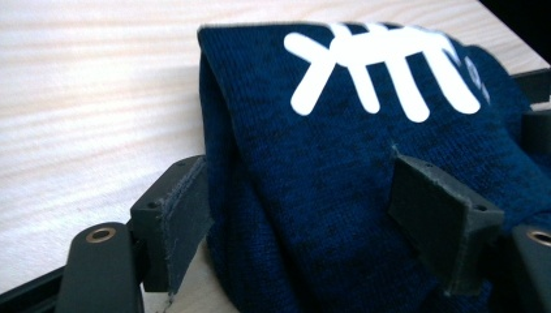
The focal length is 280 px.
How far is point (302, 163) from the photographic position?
93mm

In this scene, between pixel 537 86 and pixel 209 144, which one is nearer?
pixel 209 144

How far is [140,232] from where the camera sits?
0.214ft

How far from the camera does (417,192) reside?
8.2cm

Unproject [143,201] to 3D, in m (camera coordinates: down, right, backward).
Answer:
(0.011, -0.032, -0.068)

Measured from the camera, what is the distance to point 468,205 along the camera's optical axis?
0.216 ft

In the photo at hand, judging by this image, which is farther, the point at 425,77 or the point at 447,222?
the point at 425,77

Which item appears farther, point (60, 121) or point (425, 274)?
point (60, 121)

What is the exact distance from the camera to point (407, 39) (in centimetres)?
13.9

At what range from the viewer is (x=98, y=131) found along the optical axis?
12.4 centimetres

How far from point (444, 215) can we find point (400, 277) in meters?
0.025

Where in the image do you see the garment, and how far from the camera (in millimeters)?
[338, 162], 95 millimeters

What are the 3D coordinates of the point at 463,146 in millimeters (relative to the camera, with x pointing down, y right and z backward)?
(-4, 69, -104)

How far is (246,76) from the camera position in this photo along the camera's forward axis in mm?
96

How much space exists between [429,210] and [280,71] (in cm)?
6.5

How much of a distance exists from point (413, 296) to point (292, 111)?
0.225ft

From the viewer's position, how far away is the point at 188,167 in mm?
87

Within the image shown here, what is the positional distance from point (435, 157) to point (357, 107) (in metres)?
0.034
